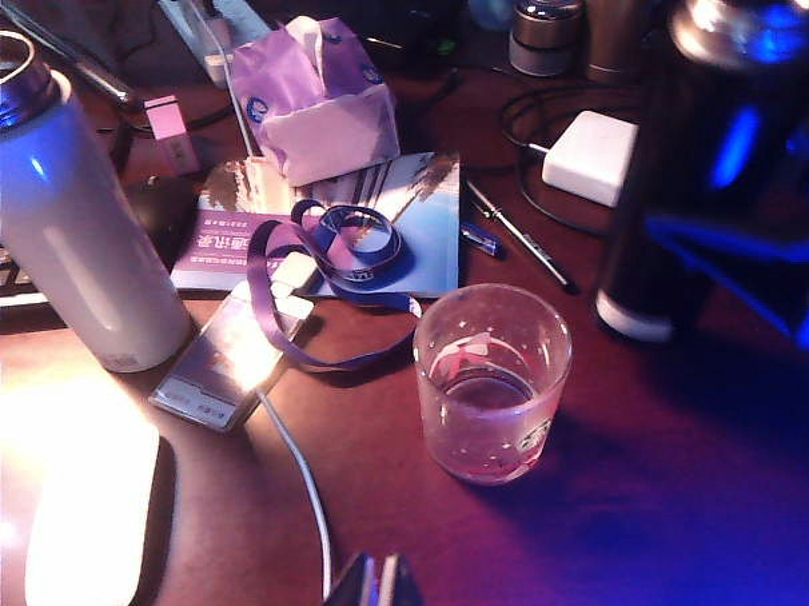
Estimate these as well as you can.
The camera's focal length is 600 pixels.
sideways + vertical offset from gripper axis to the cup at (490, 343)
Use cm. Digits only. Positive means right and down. 3.7, 10.3
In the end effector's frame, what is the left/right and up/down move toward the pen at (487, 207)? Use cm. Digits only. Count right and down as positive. 4.5, 7.4
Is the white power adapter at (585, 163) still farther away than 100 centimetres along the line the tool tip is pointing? no
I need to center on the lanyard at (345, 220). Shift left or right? left
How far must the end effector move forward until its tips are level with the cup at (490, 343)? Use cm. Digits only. 23.9
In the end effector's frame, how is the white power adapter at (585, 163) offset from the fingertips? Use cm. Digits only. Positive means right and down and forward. 12.1, 4.3, 41.7
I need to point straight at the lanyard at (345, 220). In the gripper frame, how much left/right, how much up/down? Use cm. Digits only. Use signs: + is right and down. -6.6, 7.7
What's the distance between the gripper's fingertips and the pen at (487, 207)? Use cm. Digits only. 41.0
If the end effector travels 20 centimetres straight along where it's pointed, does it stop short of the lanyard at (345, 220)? yes
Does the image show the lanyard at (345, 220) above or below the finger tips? above
